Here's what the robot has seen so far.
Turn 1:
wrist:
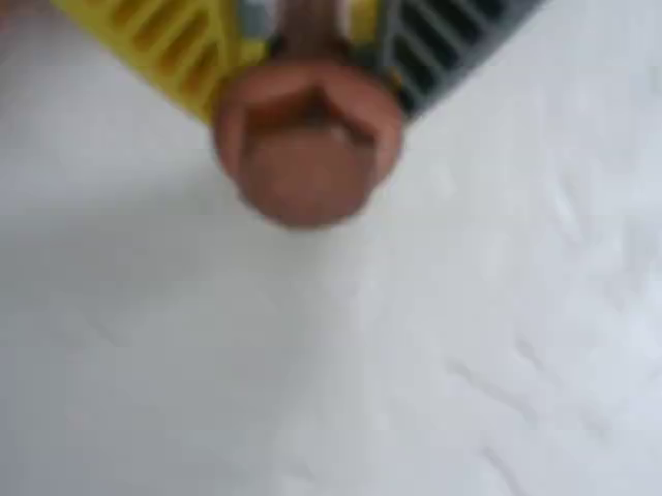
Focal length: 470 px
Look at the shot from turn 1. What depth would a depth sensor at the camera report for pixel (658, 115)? roughly 5.8 inches
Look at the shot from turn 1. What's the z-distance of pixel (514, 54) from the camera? roughly 5.8 inches
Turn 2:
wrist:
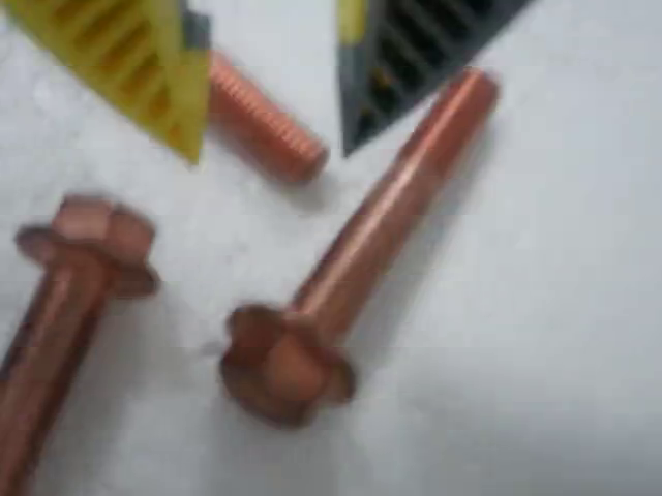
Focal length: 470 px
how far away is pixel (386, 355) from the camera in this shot roughly 7.9 inches
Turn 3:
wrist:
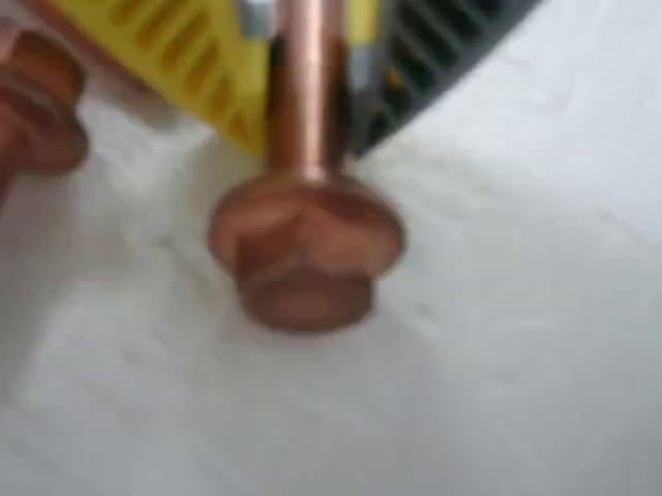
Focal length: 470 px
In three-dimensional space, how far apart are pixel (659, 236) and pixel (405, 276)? roughly 2.5 inches
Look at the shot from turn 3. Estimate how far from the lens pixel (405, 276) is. roughly 5.6 inches
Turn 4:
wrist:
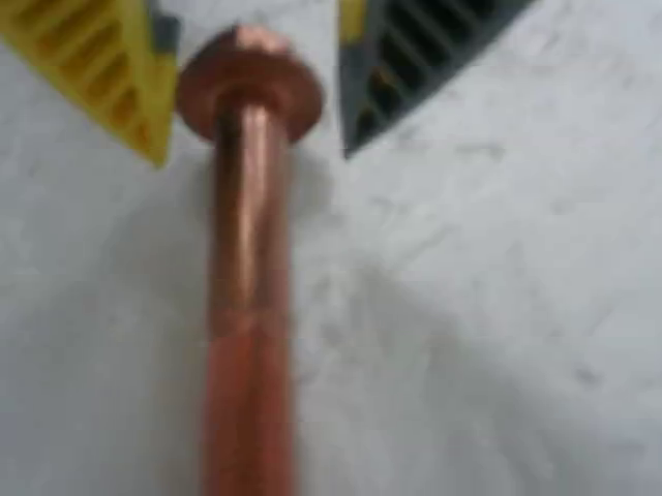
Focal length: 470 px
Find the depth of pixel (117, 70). roughly 3.3 inches
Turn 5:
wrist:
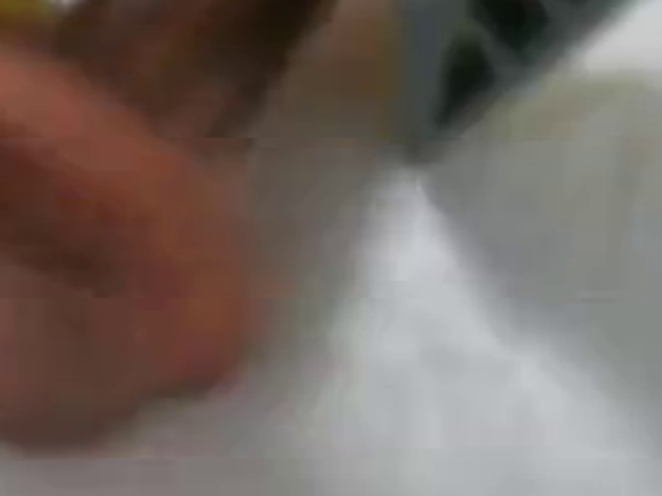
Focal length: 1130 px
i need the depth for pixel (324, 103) roughly 4.9 inches
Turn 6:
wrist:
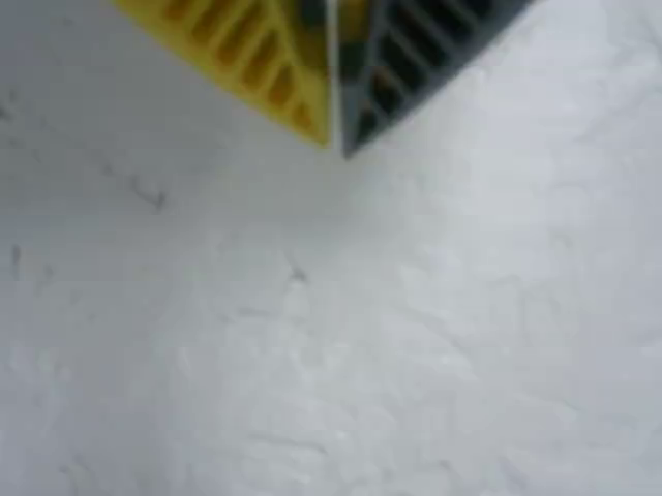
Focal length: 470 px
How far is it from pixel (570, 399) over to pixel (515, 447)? roughly 0.9 inches
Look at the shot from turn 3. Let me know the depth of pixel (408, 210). roughly 5.3 inches
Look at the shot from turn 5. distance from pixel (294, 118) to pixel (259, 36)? roughly 0.8 inches
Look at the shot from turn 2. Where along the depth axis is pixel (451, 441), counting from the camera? roughly 7.8 inches
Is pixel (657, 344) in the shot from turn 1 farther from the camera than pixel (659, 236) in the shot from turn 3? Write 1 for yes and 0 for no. 1
